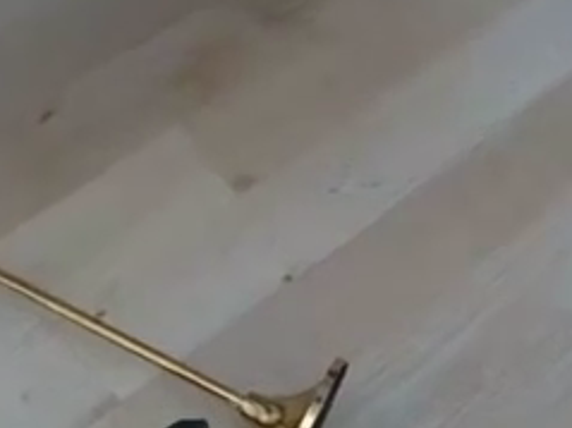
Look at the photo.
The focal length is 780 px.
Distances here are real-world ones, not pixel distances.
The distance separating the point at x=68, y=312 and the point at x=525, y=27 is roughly 277 millimetres.
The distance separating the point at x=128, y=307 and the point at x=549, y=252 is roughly 203 millimetres.
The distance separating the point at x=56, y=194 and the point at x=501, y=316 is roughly 216 millimetres.
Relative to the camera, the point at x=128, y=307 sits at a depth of 351 millimetres.
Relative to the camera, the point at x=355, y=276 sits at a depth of 363 millimetres.
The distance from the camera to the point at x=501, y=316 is 361 millimetres.
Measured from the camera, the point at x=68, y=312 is 343 millimetres away.
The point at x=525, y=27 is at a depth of 423 millimetres.
